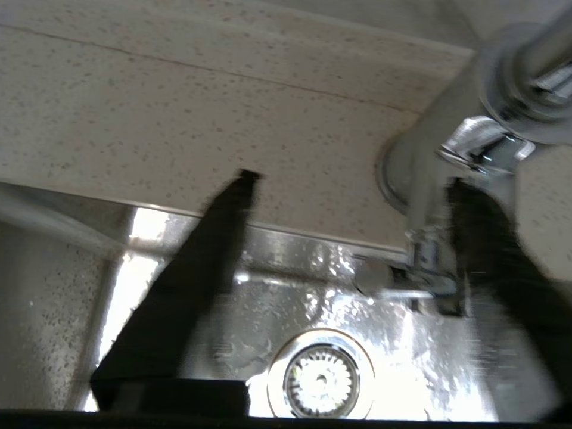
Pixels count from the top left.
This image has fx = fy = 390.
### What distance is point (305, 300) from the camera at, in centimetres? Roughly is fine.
42

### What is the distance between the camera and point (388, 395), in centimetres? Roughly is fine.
40

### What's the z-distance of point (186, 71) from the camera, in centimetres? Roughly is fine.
24

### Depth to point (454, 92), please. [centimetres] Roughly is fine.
15

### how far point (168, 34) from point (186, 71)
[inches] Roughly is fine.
1

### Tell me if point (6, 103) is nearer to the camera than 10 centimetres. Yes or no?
no

